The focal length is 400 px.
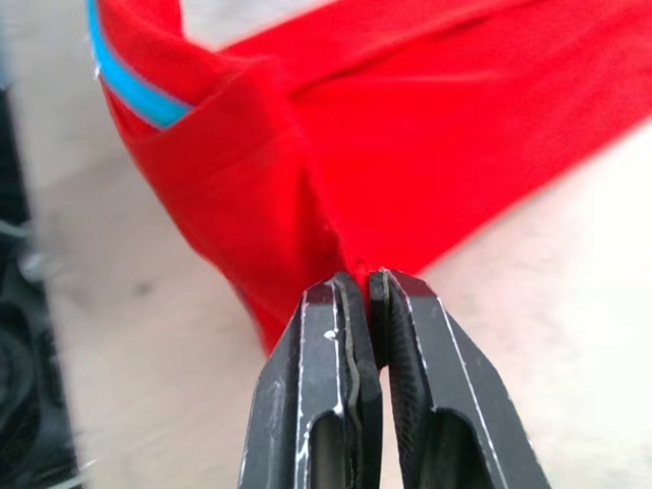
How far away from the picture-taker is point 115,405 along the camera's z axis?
0.187 metres

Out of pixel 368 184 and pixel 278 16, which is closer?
pixel 368 184

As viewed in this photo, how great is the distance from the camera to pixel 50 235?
230 mm

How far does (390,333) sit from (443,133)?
164 mm

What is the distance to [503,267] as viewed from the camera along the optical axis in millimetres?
192

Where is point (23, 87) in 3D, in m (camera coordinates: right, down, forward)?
(-0.220, -0.114, 0.286)

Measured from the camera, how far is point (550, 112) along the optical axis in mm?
214

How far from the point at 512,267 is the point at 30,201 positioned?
10.98 inches

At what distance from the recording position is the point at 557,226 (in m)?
0.196

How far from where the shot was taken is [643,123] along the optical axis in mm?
203

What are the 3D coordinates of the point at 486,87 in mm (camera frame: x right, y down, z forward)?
(92, -90, 227)

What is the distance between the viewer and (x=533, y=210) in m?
0.199

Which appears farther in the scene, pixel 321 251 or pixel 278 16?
pixel 278 16

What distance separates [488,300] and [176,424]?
155mm

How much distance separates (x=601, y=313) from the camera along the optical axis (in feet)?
0.576

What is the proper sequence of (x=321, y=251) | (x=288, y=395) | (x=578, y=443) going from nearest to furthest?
1. (x=288, y=395)
2. (x=321, y=251)
3. (x=578, y=443)

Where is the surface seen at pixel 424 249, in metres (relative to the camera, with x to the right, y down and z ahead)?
(0.046, 0.003, 0.185)

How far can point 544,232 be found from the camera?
0.196 m

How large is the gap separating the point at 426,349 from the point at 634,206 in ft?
0.628

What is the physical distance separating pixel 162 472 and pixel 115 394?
0.142 ft

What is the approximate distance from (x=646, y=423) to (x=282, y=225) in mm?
168

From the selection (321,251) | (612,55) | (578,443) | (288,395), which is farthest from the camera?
(612,55)
